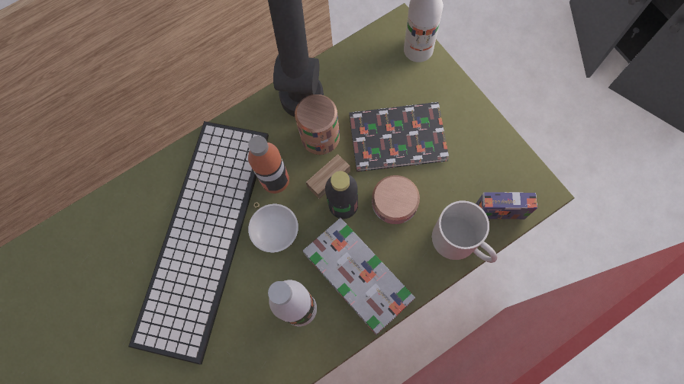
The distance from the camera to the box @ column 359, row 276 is 0.883 m.
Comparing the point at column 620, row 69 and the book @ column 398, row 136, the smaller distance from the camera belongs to the book @ column 398, row 136.
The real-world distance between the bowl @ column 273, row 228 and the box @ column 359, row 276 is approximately 0.185 m.
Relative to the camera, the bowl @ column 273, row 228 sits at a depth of 0.950 m.
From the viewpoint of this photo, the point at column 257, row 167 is 0.855 m away.
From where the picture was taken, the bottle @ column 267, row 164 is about 0.852 m away.
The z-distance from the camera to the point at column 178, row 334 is 0.886 m.
